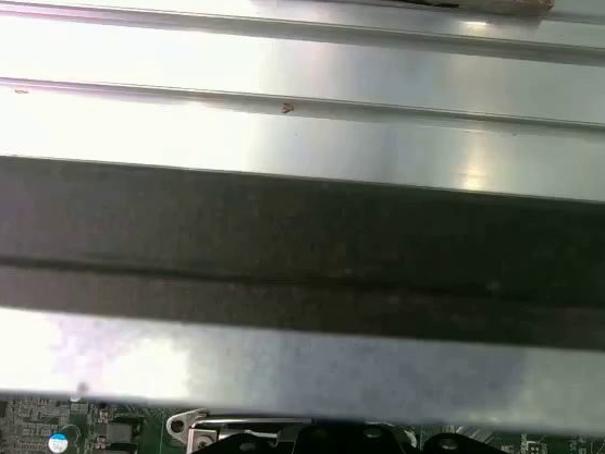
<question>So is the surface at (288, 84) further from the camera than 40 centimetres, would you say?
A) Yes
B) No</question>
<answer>B</answer>
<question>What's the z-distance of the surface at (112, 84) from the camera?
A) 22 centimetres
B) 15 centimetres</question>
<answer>A</answer>
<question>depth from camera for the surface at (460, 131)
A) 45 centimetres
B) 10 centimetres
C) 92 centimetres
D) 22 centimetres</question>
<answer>D</answer>
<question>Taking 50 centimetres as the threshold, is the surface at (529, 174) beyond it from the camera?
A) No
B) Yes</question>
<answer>A</answer>
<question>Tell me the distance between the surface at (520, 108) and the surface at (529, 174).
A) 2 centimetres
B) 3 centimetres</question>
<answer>B</answer>
